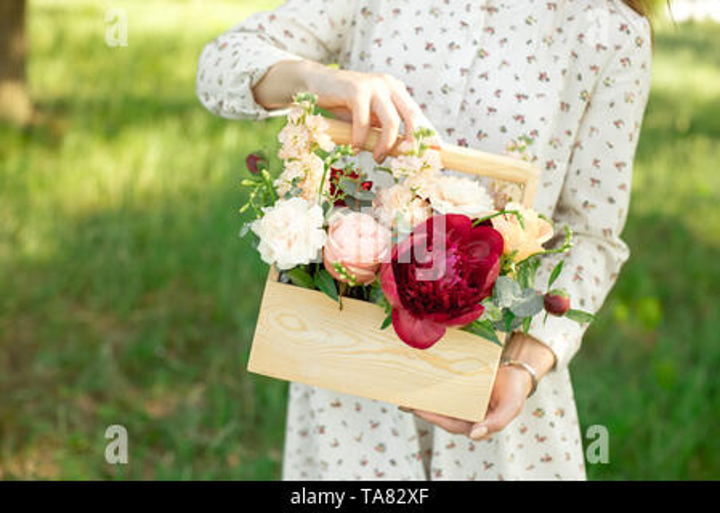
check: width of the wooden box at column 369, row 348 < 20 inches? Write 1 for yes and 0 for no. 1
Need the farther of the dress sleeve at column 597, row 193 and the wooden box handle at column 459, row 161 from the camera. The dress sleeve
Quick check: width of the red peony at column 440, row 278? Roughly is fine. Approximately 4 inches
